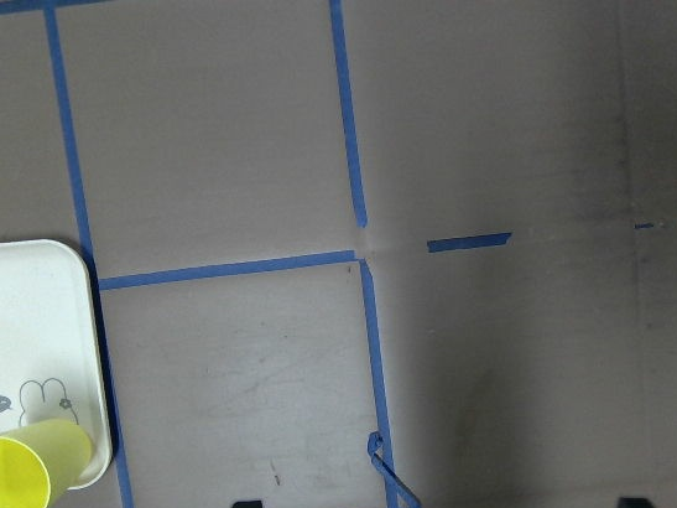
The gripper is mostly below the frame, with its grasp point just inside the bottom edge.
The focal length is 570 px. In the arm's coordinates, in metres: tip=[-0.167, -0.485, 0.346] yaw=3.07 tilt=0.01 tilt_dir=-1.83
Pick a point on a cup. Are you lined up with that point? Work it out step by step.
Cup: at (45, 455)
Where the gripper would land: (412, 326)
Offset right in the picture ≈ -0.287 m
Offset up in the picture ≈ -0.087 m
Picture right, in the arm's axes = (cos(yaw), sin(yaw)) = (cos(3.07), sin(3.07)) = (-0.997, 0.072)
Picture up, in the arm's axes = (-sin(yaw), cos(yaw)) = (-0.072, -0.997)
Move = offset right * picture right + offset up * picture up = -0.287 * (-0.997, 0.072) + (-0.087) * (-0.072, -0.997) = (0.292, 0.066) m
New position = tip + move = (-0.167, -0.485) + (0.292, 0.066) = (0.125, -0.419) m
Distance to move = sqrt(0.292^2 + 0.066^2) = 0.299 m
Lined up (within 0.02 m)? 0.299 >= 0.02, so no
